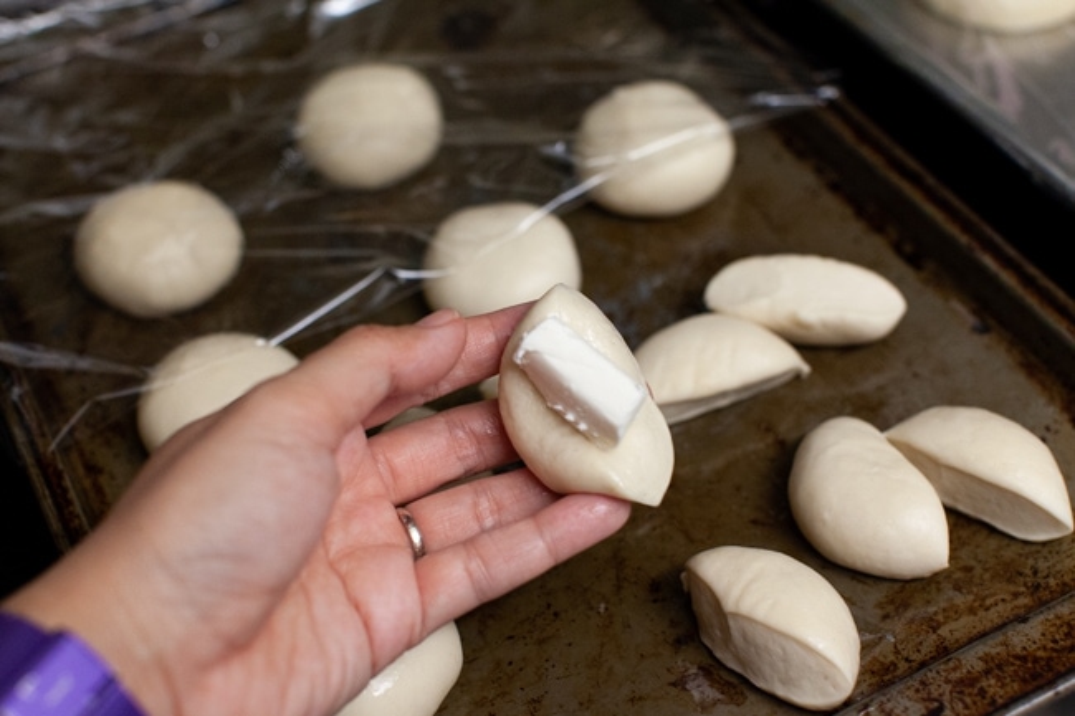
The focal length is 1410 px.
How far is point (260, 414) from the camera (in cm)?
34.6
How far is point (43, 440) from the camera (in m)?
0.464
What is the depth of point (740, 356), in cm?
46.3
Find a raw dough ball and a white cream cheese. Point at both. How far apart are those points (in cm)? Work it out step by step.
Raw dough ball: pixel (566, 440), depth ≈ 38.8 cm
White cream cheese: pixel (579, 381), depth ≈ 37.4 cm
Offset in the image plane ≈ 1.7 cm
Depth offset = 38.8 - 37.4 = 1.4 cm
Straight-line distance = sqrt(offset in the image plane^2 + depth offset^2) = sqrt(1.7^2 + 1.4^2) = 2.2 cm
